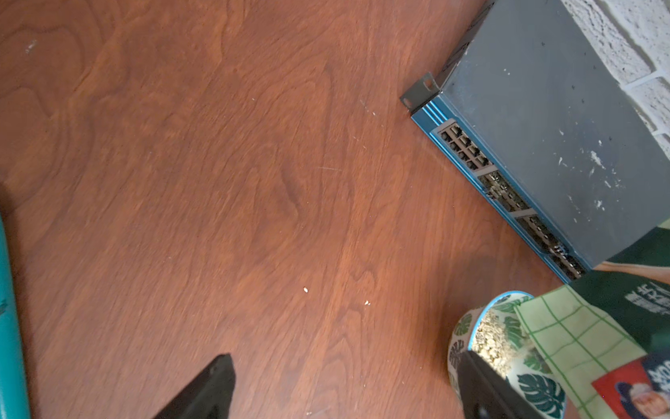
I want to know how far pixel (144, 95) is from the camera.
1) 20cm
2) 36cm
1
Is it pixel (625, 168) or pixel (166, 303) that's closer to the camera?
1) pixel (166, 303)
2) pixel (625, 168)
1
Of pixel (562, 90) and pixel (335, 84), is the latter farther from the camera?
1) No
2) Yes
1
is pixel (152, 109) more distant from the lens than pixel (399, 83)
1) Yes
2) No
2
